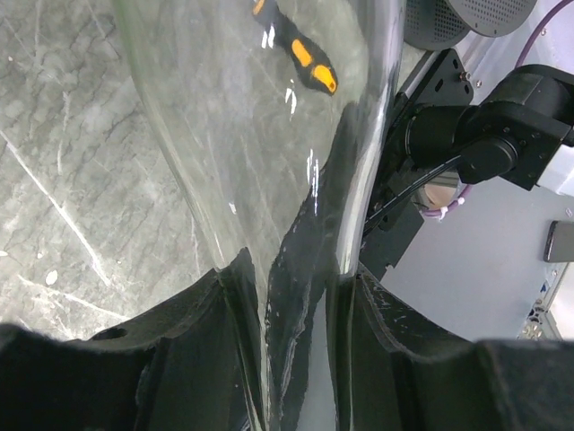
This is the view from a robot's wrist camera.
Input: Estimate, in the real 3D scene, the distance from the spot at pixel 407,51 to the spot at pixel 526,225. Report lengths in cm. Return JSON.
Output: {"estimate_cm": 38}
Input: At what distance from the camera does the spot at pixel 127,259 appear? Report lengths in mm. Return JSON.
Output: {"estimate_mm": 265}
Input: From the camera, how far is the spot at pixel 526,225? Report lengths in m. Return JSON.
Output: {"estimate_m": 0.59}
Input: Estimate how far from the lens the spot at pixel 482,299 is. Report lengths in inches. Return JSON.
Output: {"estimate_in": 21}
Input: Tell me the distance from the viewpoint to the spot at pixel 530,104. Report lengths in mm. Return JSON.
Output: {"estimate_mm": 271}
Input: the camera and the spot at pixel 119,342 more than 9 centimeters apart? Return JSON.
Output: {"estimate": false}
